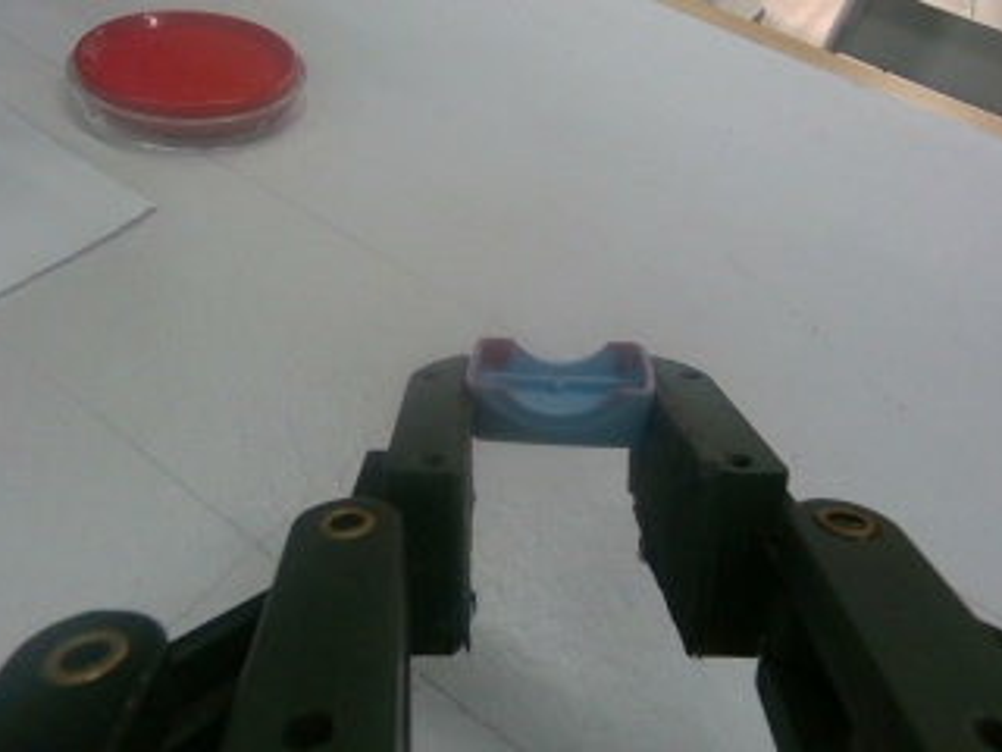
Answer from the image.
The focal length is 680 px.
What's the real length of the blue cap seen at [558, 390], longest dimension? Answer: I'd guess 2 cm.
Estimate depth: the blue cap seen at [558, 390]. Answer: Close to 8 cm.
